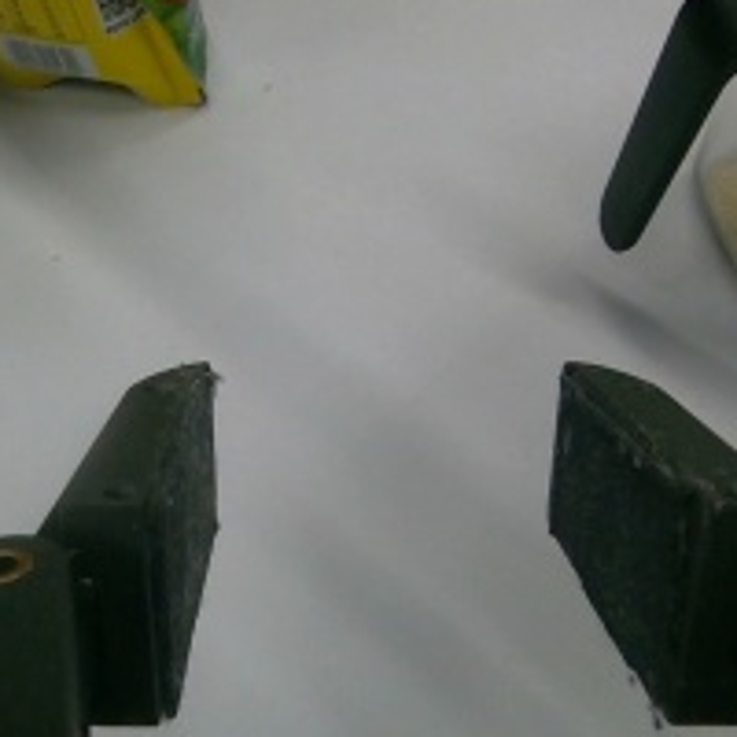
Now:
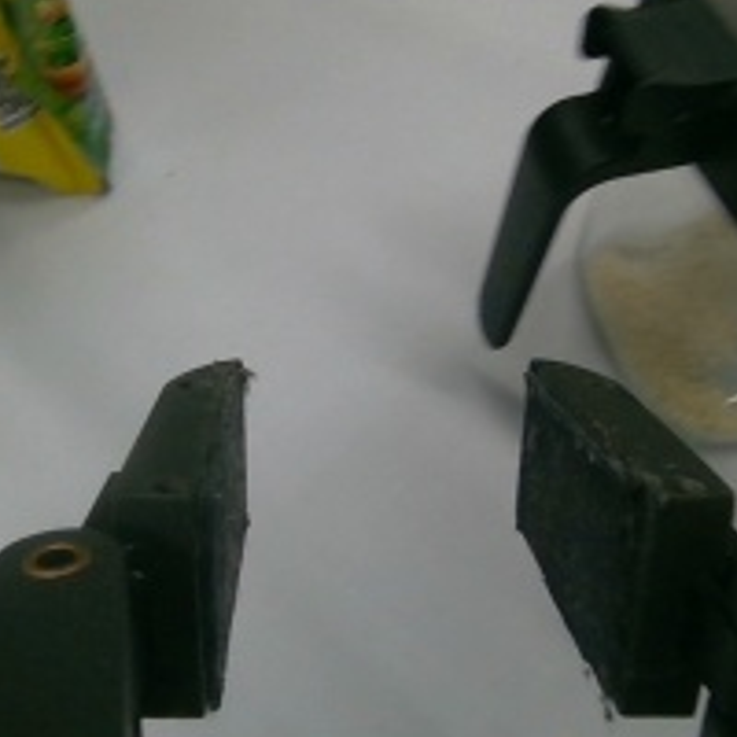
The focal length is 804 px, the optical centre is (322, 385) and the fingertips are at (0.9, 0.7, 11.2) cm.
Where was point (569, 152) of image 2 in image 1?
[730, 25]
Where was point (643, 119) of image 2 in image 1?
out of view
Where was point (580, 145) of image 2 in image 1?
out of view
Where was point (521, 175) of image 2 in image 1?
[666, 57]
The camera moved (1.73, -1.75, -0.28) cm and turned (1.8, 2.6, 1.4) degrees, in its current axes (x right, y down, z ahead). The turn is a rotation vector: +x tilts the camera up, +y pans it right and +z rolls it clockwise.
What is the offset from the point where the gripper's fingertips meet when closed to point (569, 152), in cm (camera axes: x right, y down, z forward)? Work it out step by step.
In image 1: (730, 25)
Lens distortion: small
Corrected for the turn = (730, 25) rotated by (-1.8, -2.6, -1.4) degrees = (672, 53)
Shift in x = 672 − 569 = 103 px
Pixels from centre = 672 − 322 = 350 px
Depth = (focal length × move right − pixels from centre × move ahead) / shift = (804 × 1.73 − 350 × (-0.28)) / 103 = (1390.92 − (-98)) / 103 = 1488.92 / 103 = 14.5 cm
Right of the camera = (x − centre x) × depth / focal length = (569 − 322) × 14.5 / 804 = 4.5 cm
Down from the camera = (y − centre y) × depth / focal length = (152 − 385) × 14.5 / 804 = -4.2 cm
Offset = (right, down, depth) − fingertips = (4.5, -4.2, 14.5) − (0.9, 0.7, 11.2) = (3.6, -4.9, 3.3) cm
Would the fingertips close on that exact spot? no
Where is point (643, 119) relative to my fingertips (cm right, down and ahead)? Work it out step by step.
In image 1: out of view, so can't triangulate
Estimated depth ≈ 13.1 cm
Right of the camera = (x − centre x) × depth / focal length = (643 − 322) × 13.1 / 804 = 5.2 cm
Down from the camera = (y − centre y) × depth / focal length = (119 − 385) × 13.1 / 804 = -4.3 cm
Offset = (right, down, depth) − fingertips = (5.2, -4.3, 13.1) − (0.9, 0.7, 11.2) = (4.3, -5.0, 1.9) cm
Would the fingertips close on that exact spot? no
